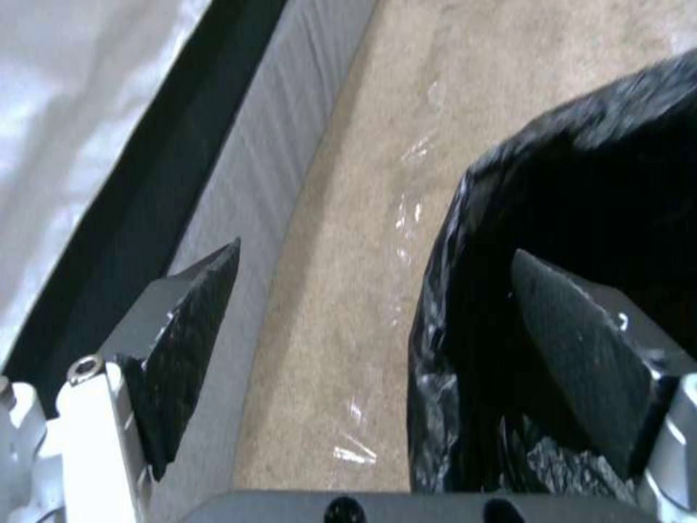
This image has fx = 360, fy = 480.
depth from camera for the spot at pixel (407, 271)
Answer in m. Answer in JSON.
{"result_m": 0.487}
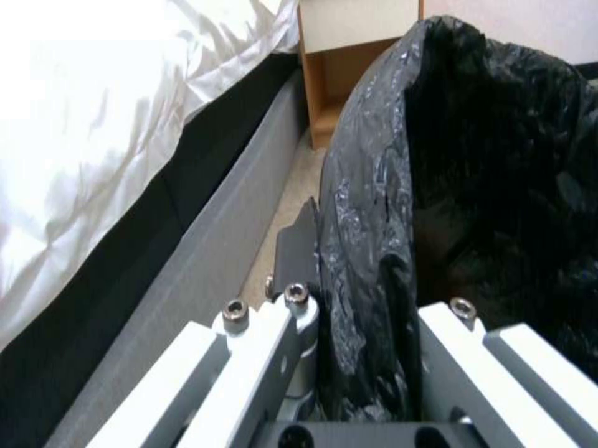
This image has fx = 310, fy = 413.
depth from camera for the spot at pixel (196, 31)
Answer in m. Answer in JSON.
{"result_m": 0.538}
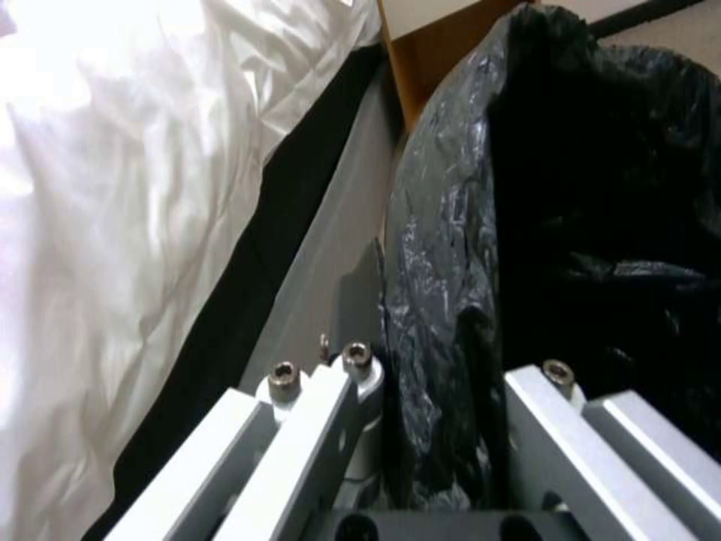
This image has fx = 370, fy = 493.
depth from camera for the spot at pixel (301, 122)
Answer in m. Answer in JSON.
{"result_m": 0.746}
